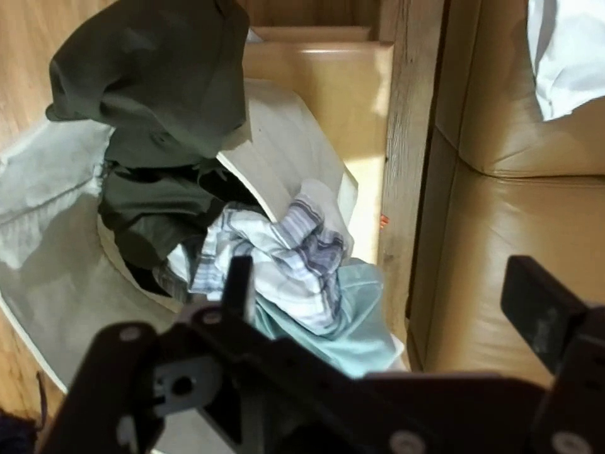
What distance is the dark green garment at (154, 82) from the camera at? Approx. 37.7 centimetres.
What's nearer the camera in this picture, the surface at (224, 345) or the surface at (302, 154)? The surface at (224, 345).
Who is nearer to the camera, the wooden board at (372, 207) or the surface at (263, 243)? The surface at (263, 243).
